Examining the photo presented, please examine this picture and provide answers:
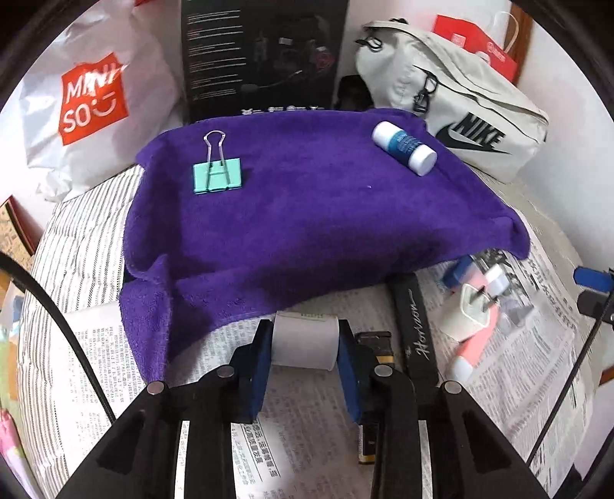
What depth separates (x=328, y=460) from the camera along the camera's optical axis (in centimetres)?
9.3

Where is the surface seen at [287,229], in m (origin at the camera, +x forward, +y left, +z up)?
(0.169, 0.011, 0.027)

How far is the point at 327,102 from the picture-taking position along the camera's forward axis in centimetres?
28.7

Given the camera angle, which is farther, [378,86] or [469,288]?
[378,86]

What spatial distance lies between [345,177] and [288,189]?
0.060m

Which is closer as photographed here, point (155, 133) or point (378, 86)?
point (155, 133)

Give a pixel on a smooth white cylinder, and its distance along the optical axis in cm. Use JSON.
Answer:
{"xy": [304, 339], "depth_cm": 10.0}

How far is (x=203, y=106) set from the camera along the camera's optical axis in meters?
0.235

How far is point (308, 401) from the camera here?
0.112 m

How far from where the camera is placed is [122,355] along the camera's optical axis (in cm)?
10.9

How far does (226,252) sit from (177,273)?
1.49 inches

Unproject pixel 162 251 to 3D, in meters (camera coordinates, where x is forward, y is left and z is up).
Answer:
(0.132, 0.091, 0.010)

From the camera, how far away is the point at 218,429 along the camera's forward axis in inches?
1.95

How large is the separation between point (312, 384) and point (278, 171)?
0.593 ft

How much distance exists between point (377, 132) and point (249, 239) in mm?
206

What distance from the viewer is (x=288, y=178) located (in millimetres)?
203

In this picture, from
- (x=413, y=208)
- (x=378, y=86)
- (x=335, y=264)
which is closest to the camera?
(x=335, y=264)

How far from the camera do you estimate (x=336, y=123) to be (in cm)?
24.7
